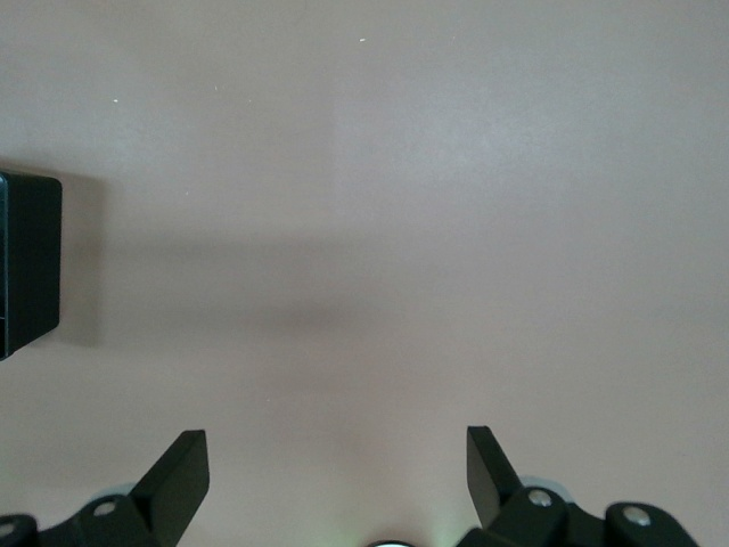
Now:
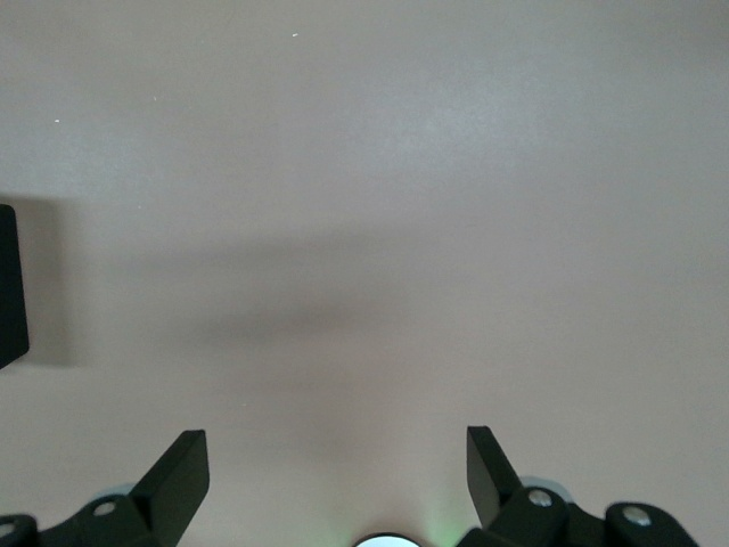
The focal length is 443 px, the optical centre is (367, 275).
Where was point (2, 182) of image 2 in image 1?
[53, 156]
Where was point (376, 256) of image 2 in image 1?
[417, 265]
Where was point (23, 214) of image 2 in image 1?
[70, 190]
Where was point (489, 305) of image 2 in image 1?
[523, 324]
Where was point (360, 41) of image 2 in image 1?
[426, 52]
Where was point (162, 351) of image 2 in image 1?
[191, 339]
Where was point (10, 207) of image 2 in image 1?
[58, 182]
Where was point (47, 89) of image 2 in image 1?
[109, 69]
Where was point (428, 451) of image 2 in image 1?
[447, 463]
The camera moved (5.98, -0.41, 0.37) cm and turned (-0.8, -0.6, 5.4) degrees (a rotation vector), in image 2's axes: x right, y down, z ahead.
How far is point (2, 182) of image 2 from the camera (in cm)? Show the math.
Match in image 1: (53, 156)
Lens distortion: small
With the camera's turn undone = (53, 156) rotated by (0.8, 0.6, -5.4) degrees = (49, 180)
Shift in x = 49 - 2 = 47 px
Pixels from centre = 49 - 367 = -318 px
Depth = (focal length * move right - pixels from centre * move ahead) / shift = (443 * 5.98 - (-318) * 0.37) / 47 = (2649.14 - (-117.66)) / 47 = 2766.8 / 47 = 58.9 cm
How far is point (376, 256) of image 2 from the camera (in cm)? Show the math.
Match in image 1: (417, 265)
Lens distortion: small
With the camera's turn undone = (417, 265) rotated by (0.8, 0.6, -5.4) degrees = (420, 254)
Shift in x = 420 - 376 = 44 px
Pixels from centre = 420 - 367 = 53 px
Depth = (focal length * move right - pixels from centre * move ahead) / shift = (443 * 5.98 - 53 * 0.37) / 44 = (2649.14 - 19.61) / 44 = 2629.53 / 44 = 59.8 cm
